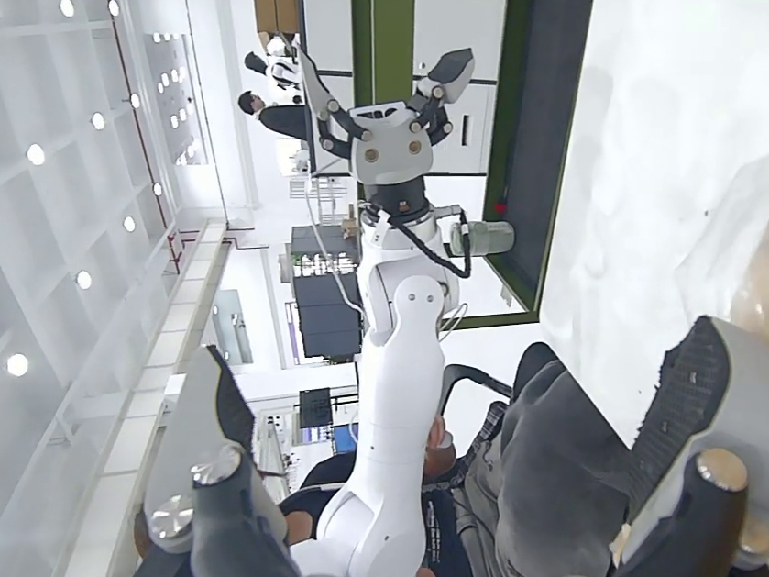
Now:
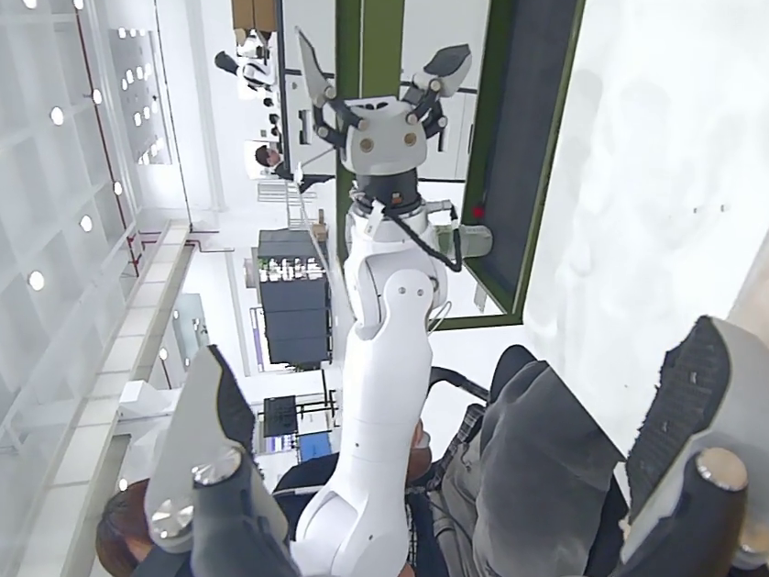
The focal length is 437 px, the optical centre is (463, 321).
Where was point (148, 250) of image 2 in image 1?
[188, 249]
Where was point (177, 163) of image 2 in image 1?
[213, 163]
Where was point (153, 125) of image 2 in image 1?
[189, 126]
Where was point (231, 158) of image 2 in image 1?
[264, 156]
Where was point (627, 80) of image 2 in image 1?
[637, 76]
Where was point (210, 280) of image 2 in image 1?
[246, 276]
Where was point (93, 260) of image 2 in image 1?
[136, 259]
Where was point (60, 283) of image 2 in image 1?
[106, 282]
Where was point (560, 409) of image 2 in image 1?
[577, 411]
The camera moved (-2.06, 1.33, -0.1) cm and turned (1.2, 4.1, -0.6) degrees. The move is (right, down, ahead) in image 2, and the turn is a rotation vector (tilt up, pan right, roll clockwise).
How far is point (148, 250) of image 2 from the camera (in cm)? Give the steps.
Match in image 1: (188, 249)
Lens distortion: small
Without the rotation = (188, 249) rotated by (-1.2, -4.1, 0.6) degrees = (144, 252)
Parallax in x = 144 - 148 = -4 px, too small to triangulate
Depth by eye ≈ 646.4 cm
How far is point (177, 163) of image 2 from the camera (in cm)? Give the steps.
Match in image 1: (213, 163)
Lens distortion: small
Without the rotation = (213, 163) rotated by (-1.2, -4.1, 0.6) degrees = (174, 164)
Parallax in x = 174 - 177 = -3 px, too small to triangulate
Depth by eye ≈ 613.4 cm
